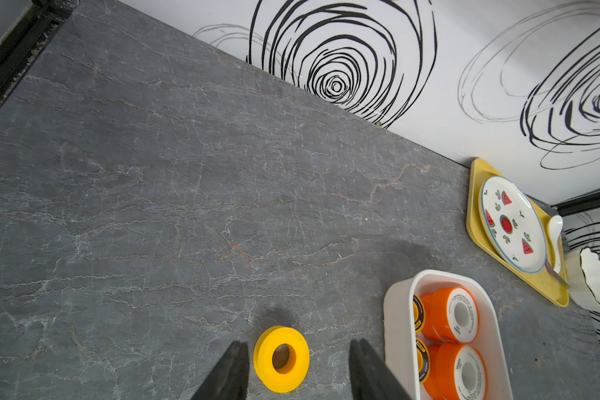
**Suppose another picture is butted against this photo's left edge. Is the orange spool at [460, 373] nearer that shared border than the opposite edge?**
no

**If this photo were printed on thin paper and viewed through the back against a light, would the yellow spool at [280, 380] appear to the right or left of the orange spool at [460, 373]?**
right

